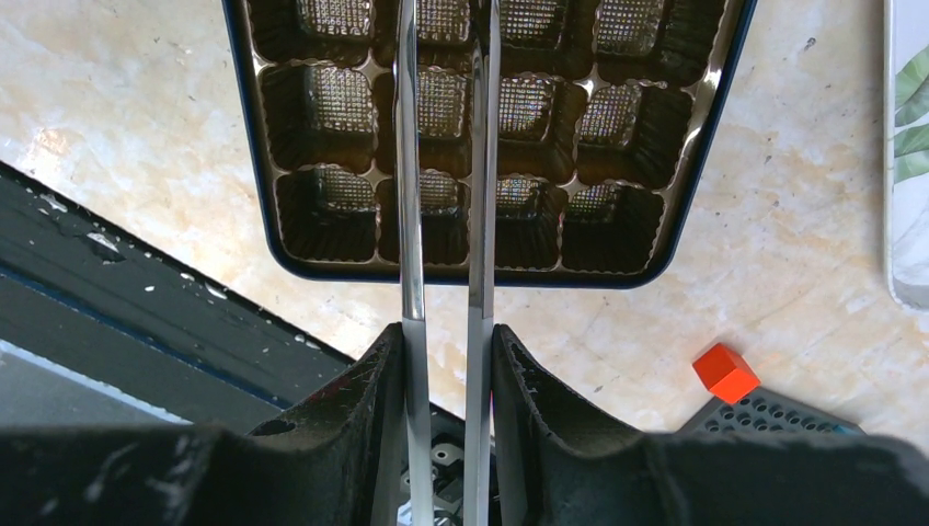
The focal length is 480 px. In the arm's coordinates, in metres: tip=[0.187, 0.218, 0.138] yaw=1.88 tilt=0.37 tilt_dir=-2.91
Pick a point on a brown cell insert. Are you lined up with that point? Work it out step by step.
Brown cell insert: at (608, 252)
Spot straight below the gripper: (449, 205)
Offset right in the picture ≈ 0.076 m
Offset up in the picture ≈ -0.014 m
Picture right, in the arm's axes = (cos(yaw), sin(yaw)) = (cos(1.88), sin(1.88)) = (-0.304, 0.953)
Picture up, in the arm's axes = (-sin(yaw), cos(yaw)) = (-0.953, -0.304)
Move = offset right · picture right + offset up · picture up = 0.076 · (-0.304, 0.953) + (-0.014) · (-0.953, -0.304) = (-0.010, 0.077) m
Goal = tip + move = (0.187, 0.218) + (-0.010, 0.077) = (0.177, 0.295) m
Length of the move = √((-0.010)² + 0.077²) = 0.078 m
Lined up (within 0.02 m)? 0.078 ≥ 0.02, so no
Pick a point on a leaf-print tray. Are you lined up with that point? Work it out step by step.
Leaf-print tray: at (901, 153)
Spot straight below the gripper: (449, 205)
Offset right in the picture ≈ 0.239 m
Offset up in the picture ≈ 0.025 m
Picture right, in the arm's axes = (cos(yaw), sin(yaw)) = (cos(1.88), sin(1.88)) = (-0.304, 0.953)
Picture up, in the arm's axes = (-sin(yaw), cos(yaw)) = (-0.953, -0.304)
Move = offset right · picture right + offset up · picture up = 0.239 · (-0.304, 0.953) + 0.025 · (-0.953, -0.304) = (-0.096, 0.220) m
Goal = tip + move = (0.187, 0.218) + (-0.096, 0.220) = (0.091, 0.438) m
Length of the move = √((-0.096)² + 0.220²) = 0.240 m
Lined up (within 0.02 m)? 0.240 ≥ 0.02, so no
